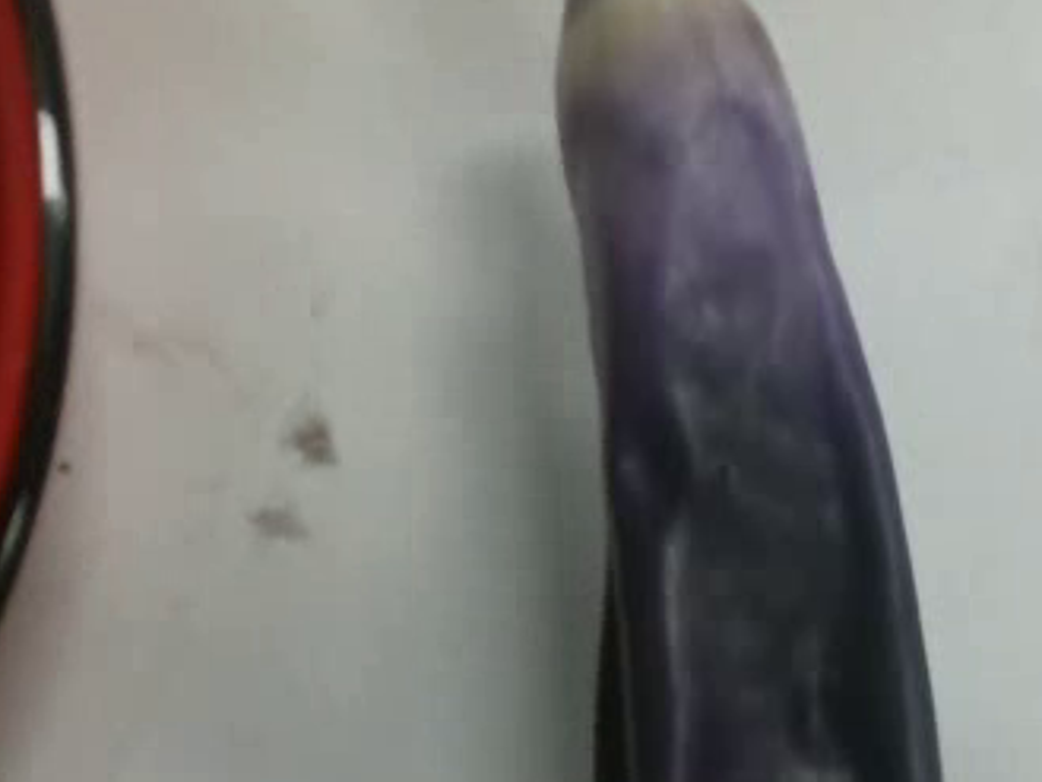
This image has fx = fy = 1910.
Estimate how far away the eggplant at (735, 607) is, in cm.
16.5
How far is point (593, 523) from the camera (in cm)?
24.2
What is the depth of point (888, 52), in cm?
24.7
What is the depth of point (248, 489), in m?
0.249
